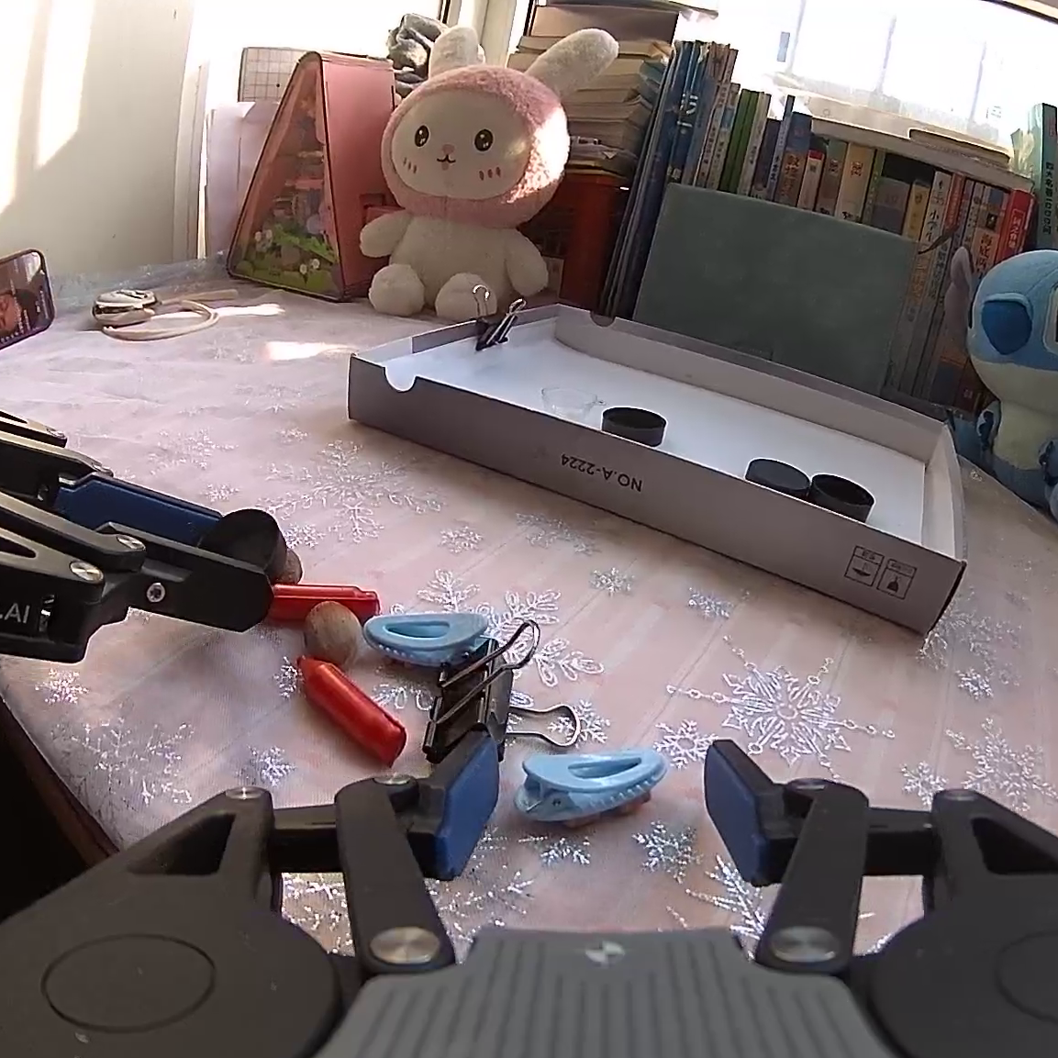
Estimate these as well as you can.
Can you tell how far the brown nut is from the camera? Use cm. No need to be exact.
about 19 centimetres
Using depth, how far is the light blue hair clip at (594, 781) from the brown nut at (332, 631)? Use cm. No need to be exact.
about 9 centimetres
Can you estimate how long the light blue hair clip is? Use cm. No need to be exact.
about 4 centimetres
